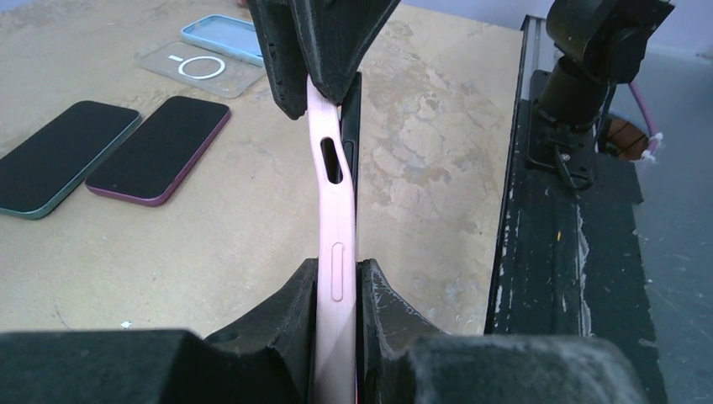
distance from camera to the dark phone seen at <351, 118>: 14 centimeters
pixel <673, 155> depth (from camera): 39 centimeters
lens-to-pixel <351, 319> distance: 10 centimeters
pixel <36, 140> depth: 33 centimeters
pixel <269, 160> vs pixel <468, 271> closest: pixel <468, 271>
camera depth of pixel <356, 335>: 10 centimeters
